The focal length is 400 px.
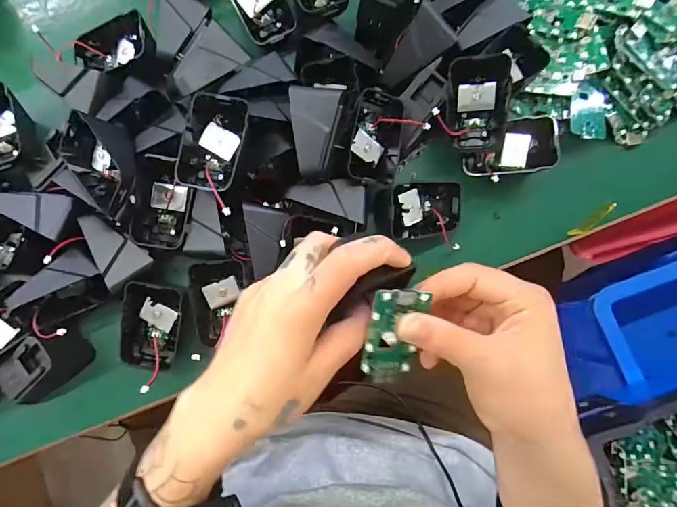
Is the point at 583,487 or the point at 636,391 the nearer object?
the point at 583,487

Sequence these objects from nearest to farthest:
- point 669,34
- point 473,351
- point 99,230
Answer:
point 473,351, point 99,230, point 669,34

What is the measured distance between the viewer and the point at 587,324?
20.30 inches

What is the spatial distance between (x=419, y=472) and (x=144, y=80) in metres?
0.42

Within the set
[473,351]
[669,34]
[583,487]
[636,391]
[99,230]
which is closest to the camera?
[473,351]

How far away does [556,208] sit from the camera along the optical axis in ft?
1.33

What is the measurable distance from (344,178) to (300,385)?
0.16 metres

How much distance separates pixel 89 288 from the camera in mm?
312

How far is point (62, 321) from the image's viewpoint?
300 millimetres

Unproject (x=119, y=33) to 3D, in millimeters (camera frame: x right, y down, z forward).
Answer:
(-184, -184, 319)

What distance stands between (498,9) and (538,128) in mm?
101

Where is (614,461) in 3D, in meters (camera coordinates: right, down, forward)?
(0.245, 0.186, 0.372)

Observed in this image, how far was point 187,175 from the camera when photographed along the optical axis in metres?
0.29

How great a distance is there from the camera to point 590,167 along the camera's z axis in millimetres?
382

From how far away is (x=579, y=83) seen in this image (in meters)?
0.35

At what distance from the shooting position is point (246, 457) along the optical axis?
0.37 m

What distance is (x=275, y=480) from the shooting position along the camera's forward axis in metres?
0.35

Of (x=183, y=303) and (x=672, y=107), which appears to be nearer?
(x=183, y=303)

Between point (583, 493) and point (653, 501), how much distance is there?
0.20m

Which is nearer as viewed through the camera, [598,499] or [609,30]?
[598,499]

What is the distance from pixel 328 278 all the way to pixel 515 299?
0.356 feet

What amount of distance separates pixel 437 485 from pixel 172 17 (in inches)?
18.33

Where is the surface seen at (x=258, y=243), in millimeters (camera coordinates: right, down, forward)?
(-61, -7, 294)
